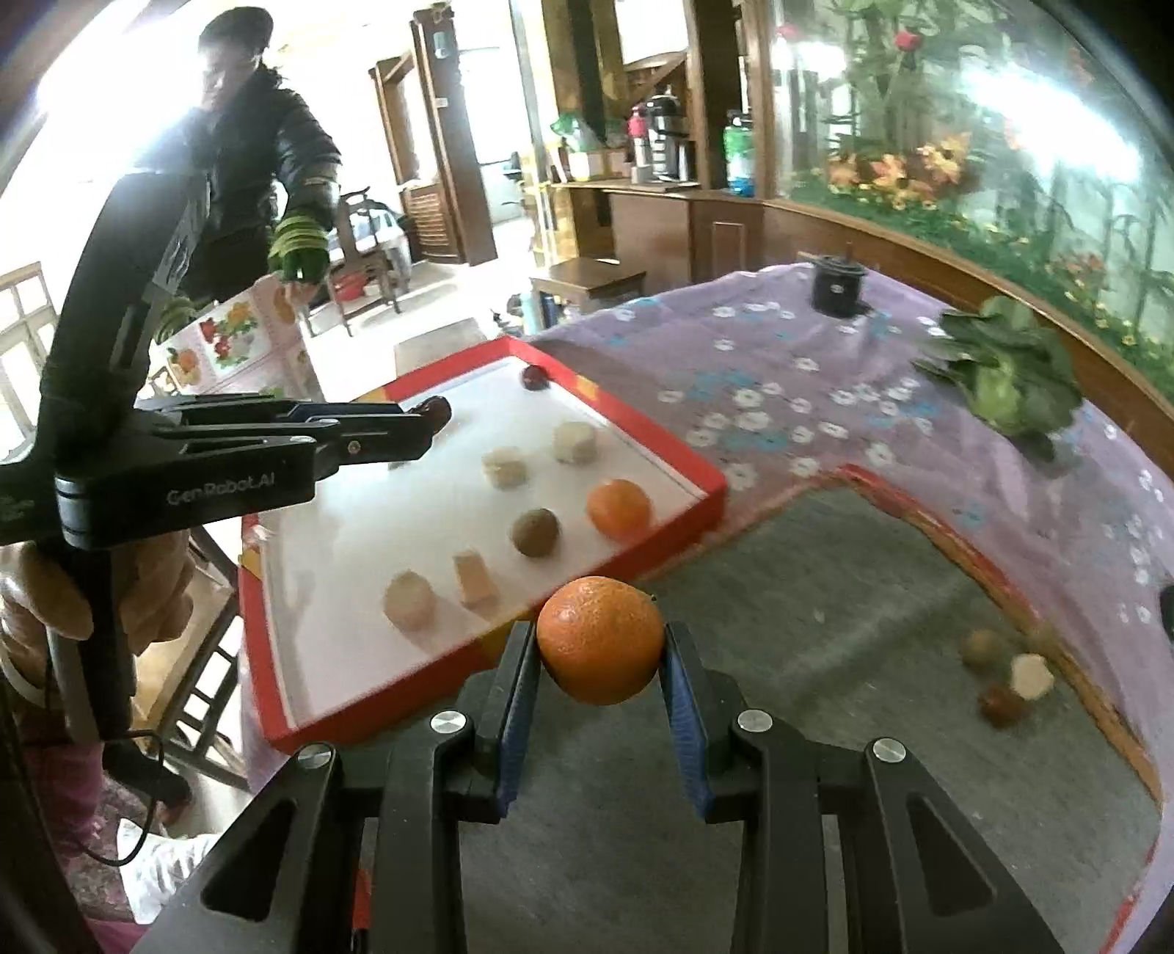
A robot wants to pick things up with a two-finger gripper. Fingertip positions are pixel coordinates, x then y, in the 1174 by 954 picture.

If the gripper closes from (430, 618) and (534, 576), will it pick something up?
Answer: Yes

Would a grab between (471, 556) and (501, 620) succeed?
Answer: Yes

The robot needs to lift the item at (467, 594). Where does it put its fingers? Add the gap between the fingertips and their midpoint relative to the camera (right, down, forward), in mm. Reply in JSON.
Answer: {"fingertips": [[444, 608], [512, 572]], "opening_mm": 39, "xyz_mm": [-56, 33, 217]}

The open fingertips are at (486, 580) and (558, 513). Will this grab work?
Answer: No

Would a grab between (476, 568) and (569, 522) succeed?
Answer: No

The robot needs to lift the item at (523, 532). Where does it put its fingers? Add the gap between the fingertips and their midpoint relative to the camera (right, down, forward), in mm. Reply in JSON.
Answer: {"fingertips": [[539, 584], [541, 506]], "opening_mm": 52, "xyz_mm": [-27, 11, 236]}

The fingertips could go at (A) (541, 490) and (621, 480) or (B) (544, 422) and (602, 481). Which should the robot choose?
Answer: B

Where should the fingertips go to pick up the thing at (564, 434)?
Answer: [[539, 452], [612, 442]]

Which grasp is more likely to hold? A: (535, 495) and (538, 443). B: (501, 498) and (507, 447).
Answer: B

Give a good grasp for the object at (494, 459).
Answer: [[470, 482], [539, 461]]

